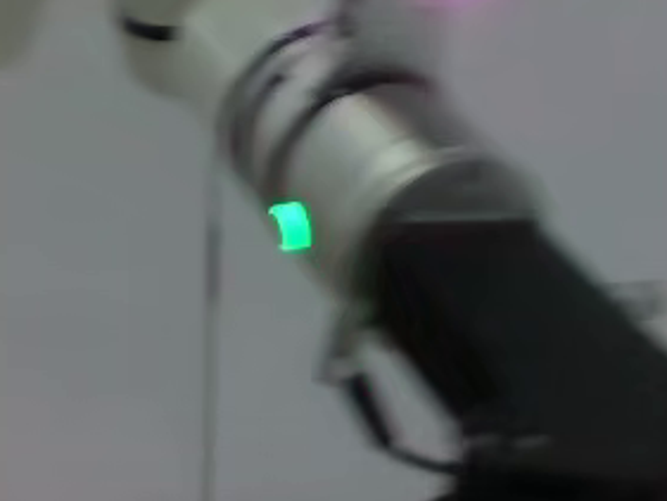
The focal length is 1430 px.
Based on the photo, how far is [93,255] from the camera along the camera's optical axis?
81.8 centimetres

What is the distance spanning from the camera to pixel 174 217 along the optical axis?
0.825 m

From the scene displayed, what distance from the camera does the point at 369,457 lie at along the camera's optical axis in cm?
88.9

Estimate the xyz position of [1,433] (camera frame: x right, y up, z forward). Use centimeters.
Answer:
(-18.9, -10.4, 82.1)

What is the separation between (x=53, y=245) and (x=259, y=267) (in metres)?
0.120

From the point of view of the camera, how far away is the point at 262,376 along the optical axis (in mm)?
859

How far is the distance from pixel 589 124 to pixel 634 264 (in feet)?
0.319

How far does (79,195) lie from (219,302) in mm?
104

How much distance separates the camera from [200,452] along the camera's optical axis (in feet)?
2.811

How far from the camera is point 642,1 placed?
34.46 inches

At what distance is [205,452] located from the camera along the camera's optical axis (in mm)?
857

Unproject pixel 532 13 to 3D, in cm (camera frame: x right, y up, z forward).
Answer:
(12.0, 14.3, 85.9)

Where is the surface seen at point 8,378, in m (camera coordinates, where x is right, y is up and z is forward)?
(-0.184, -0.073, 0.817)

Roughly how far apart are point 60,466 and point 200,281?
0.437 ft

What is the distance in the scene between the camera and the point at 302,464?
878mm

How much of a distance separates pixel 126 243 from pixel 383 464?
0.214m

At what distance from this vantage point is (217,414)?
85.4 cm
